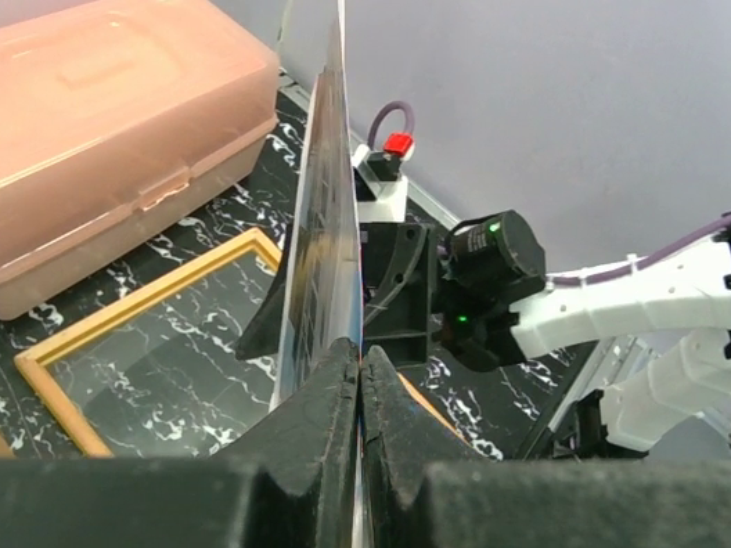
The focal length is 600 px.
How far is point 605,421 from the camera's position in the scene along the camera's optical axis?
66.9cm

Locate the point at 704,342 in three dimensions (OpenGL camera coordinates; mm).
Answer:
(300, -61, -525)

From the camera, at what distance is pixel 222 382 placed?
2.290 ft

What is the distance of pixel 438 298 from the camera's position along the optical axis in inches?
19.69

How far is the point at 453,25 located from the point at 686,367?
56.6 cm

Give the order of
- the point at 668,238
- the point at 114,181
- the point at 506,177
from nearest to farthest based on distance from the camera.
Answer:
1. the point at 114,181
2. the point at 668,238
3. the point at 506,177

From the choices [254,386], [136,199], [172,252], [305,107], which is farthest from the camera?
[305,107]

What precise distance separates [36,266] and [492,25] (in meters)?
0.647

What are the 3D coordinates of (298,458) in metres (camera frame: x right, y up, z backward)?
(-0.008, -0.023, -0.075)

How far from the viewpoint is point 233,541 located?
0.034 meters

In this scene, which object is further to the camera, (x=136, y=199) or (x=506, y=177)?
(x=506, y=177)

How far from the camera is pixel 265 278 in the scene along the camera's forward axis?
31.55 inches

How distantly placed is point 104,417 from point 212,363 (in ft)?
0.433

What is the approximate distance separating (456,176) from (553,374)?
0.354 metres

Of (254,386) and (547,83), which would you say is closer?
(254,386)

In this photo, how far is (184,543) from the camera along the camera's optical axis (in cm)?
3.1

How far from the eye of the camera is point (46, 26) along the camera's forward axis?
24.95 inches

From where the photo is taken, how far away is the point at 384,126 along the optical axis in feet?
3.370

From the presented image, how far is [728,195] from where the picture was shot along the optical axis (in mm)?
755

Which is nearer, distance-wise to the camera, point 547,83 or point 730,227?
point 730,227

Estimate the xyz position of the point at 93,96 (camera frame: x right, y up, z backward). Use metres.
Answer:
(-0.276, 0.180, -0.605)

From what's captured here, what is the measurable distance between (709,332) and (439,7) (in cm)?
58.3

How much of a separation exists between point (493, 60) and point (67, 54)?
0.549m
